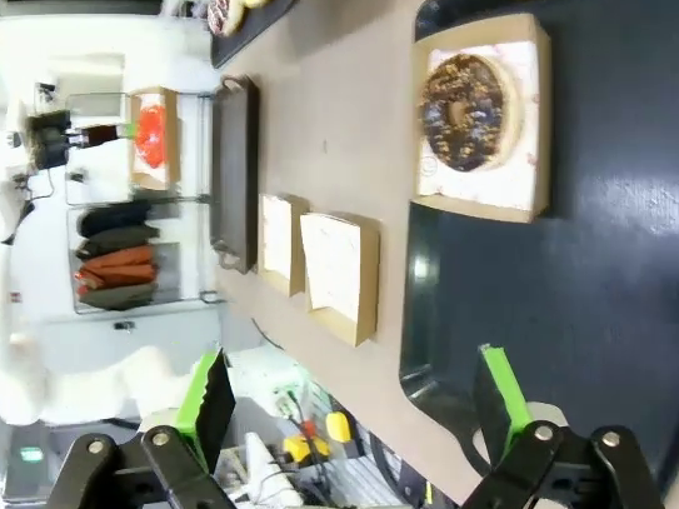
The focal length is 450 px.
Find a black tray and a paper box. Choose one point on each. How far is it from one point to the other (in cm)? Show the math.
Black tray: at (605, 295), depth ~ 27.2 cm
Paper box: at (274, 233), depth ~ 73.2 cm
Offset across the image ~ 29.2 cm
Depth offset = 73.2 - 27.2 = 46.0 cm
Distance = sqrt(offset across the image**2 + depth offset**2) = sqrt(29.2**2 + 46.0**2) = 54.5 cm
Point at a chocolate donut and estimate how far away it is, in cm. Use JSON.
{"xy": [469, 126], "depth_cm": 32.8}
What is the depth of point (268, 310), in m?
0.833
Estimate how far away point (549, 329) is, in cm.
31.4
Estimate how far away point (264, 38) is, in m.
0.777
